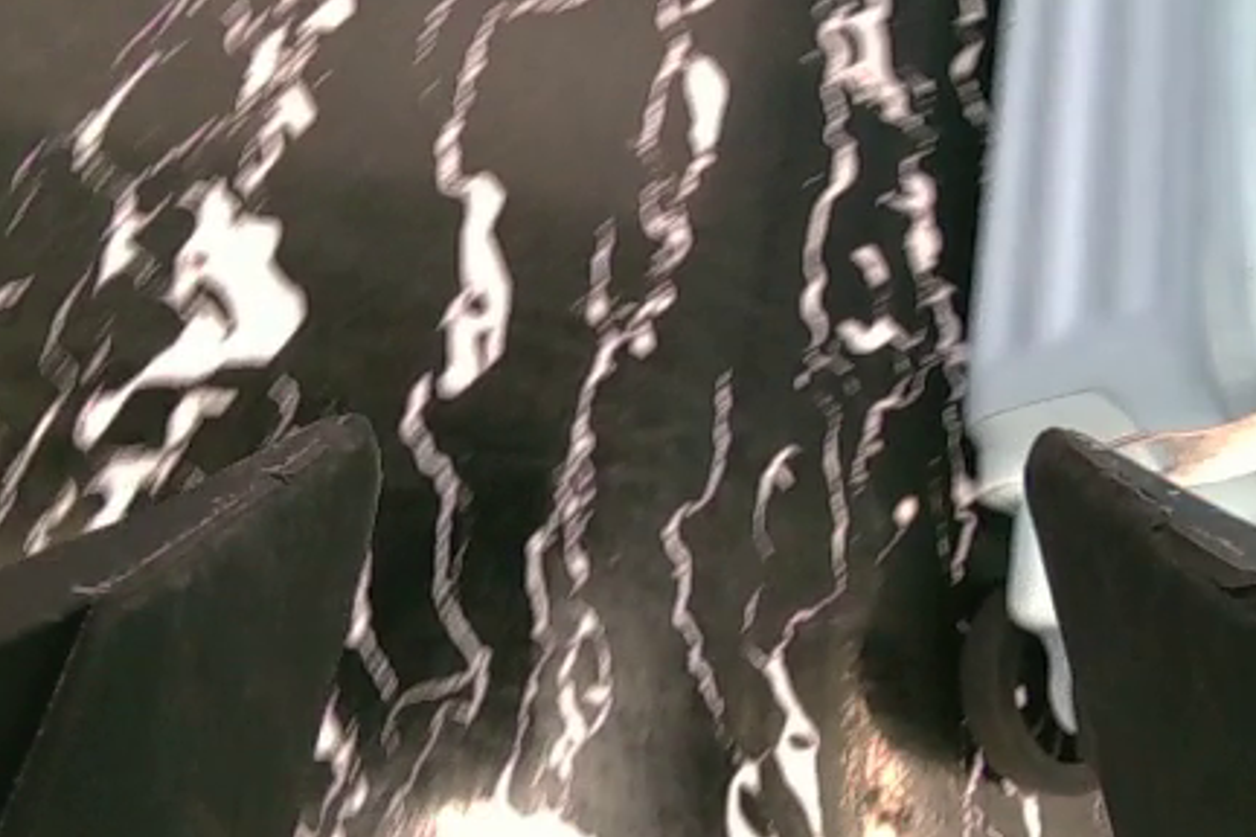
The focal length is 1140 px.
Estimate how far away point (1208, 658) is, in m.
0.10
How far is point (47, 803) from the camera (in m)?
0.08
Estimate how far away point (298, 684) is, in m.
0.12
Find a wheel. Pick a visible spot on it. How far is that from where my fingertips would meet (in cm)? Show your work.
Where the fingertips would meet: pixel (705, 466), depth: about 14.9 cm
Wheel: pixel (1021, 742), depth: about 28.1 cm
Ahead = object depth - fingertip depth = 28.1 - 14.9 = 13.2 cm
Right of the fingertips: about 7.7 cm
Down from the fingertips: about 8.6 cm
Total distance = sqrt(ahead^2 + right^2 + down^2) = sqrt(13.2^2 + 7.7^2 + 8.6^2) = 17.5 cm
